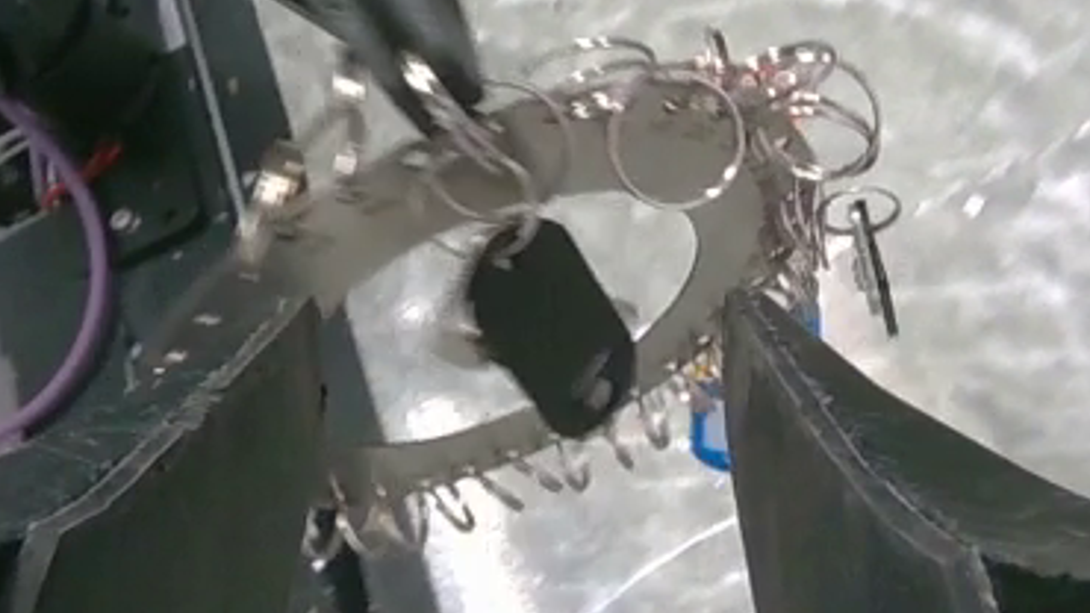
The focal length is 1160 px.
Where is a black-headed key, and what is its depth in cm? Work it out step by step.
Position in the image: (546, 322)
Opposite edges: (495, 363), (604, 294)
Size in pixels = sqrt((604 - 495)**2 + (363 - 294)**2) = 129 px
Real size ~ 2.0 cm
Distance from the camera = focal length * real size / size in pixels = 1160 * 2.0 / 129 = 18.0 cm
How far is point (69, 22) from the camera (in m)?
0.524
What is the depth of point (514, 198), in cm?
17.3
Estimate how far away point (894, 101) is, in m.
0.491
